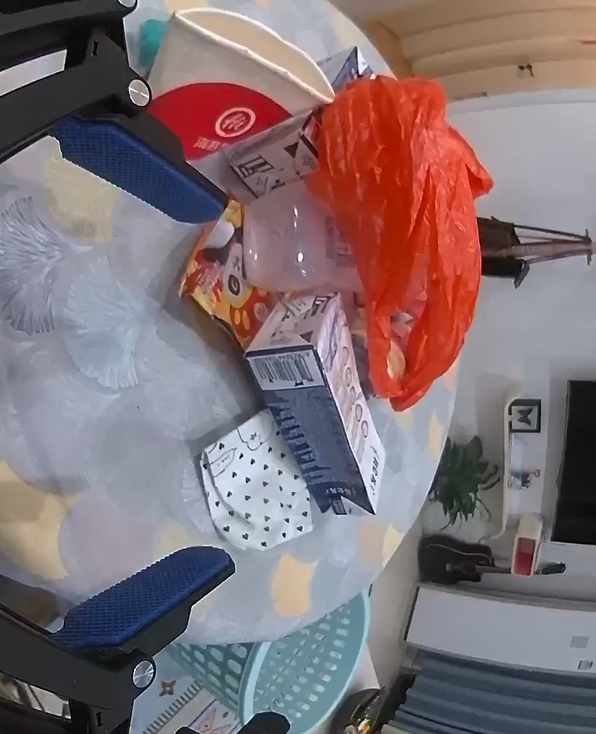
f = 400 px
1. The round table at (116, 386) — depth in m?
0.163 m
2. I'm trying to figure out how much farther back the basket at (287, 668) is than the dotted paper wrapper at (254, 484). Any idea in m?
0.265 m
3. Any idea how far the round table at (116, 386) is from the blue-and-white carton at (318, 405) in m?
0.095 m
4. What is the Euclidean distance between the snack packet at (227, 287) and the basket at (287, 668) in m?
0.566 m
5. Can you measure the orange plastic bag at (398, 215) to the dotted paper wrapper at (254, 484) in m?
0.158 m
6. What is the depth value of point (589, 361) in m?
1.495 m
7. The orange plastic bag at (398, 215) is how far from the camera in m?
0.171 m
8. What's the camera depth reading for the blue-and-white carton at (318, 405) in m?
0.195 m
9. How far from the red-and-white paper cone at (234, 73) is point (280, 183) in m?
0.084 m
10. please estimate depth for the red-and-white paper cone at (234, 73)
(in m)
0.128 m
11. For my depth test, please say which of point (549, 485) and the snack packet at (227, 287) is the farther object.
point (549, 485)
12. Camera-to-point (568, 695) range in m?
1.499 m
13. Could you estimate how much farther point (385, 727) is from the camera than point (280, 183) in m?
1.558 m
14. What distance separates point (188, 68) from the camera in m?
0.122 m
